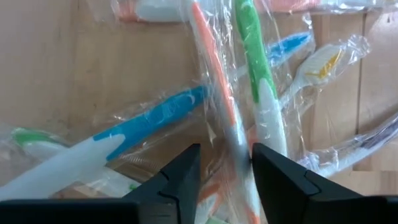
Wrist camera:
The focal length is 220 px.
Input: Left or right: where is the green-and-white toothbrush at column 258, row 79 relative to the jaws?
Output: Right.
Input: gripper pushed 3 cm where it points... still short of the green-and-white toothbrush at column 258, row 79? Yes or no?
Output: No.
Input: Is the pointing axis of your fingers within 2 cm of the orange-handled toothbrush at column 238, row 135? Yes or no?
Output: Yes.
